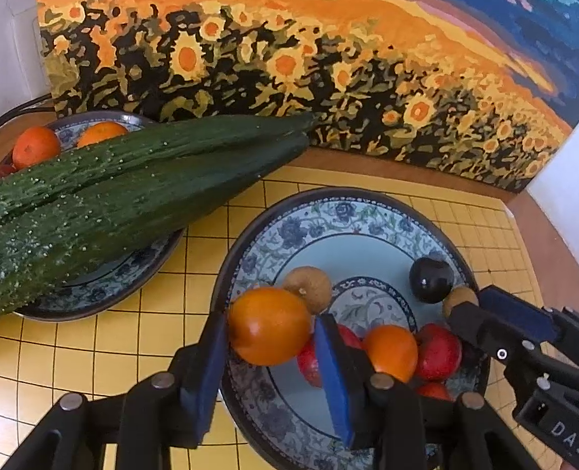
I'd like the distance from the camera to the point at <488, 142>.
Depth: 243 mm.
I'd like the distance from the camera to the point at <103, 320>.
Depth: 132 mm.
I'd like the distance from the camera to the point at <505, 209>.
Depth: 278 mm.
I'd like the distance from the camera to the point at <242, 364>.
Depth: 133 mm.
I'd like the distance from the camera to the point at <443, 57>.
Depth: 173 mm.
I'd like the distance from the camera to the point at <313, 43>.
Depth: 165 mm.
